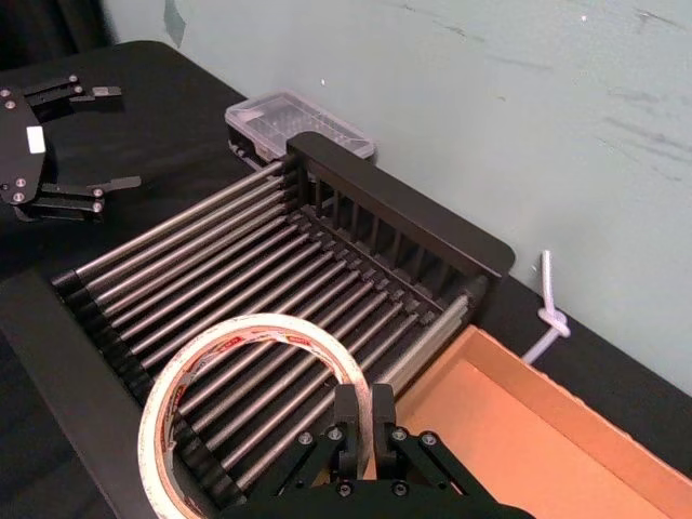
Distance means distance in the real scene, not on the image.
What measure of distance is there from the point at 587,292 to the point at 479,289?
0.443 ft

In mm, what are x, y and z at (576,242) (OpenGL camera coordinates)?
(182, 18, -337)

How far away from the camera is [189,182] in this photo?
46.5 cm

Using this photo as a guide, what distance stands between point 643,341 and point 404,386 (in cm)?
20.9

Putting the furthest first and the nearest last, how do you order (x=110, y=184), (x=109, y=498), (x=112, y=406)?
(x=110, y=184), (x=112, y=406), (x=109, y=498)

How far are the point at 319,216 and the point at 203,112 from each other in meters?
0.279

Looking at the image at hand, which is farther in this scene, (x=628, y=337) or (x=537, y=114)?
(x=628, y=337)

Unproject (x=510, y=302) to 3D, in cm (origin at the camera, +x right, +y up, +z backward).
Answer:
(14.4, -3.2, -37.6)

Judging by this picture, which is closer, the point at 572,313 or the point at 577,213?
the point at 577,213

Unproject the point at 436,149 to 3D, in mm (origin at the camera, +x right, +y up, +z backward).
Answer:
(82, 108, -396)

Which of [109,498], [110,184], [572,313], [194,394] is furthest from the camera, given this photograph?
[572,313]

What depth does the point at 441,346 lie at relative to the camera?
302 millimetres

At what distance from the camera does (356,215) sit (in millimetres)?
359

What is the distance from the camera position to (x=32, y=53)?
76.5 cm

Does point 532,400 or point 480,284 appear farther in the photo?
point 532,400

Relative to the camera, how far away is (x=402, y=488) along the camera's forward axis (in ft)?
0.389

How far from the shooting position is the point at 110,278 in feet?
0.980

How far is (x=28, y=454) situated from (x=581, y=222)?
42.1 centimetres

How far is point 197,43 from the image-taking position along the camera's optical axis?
2.081ft

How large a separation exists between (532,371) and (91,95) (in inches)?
14.37

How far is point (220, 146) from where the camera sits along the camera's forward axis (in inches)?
20.22

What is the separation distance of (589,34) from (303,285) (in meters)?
0.271

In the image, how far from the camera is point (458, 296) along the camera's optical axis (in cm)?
27.7
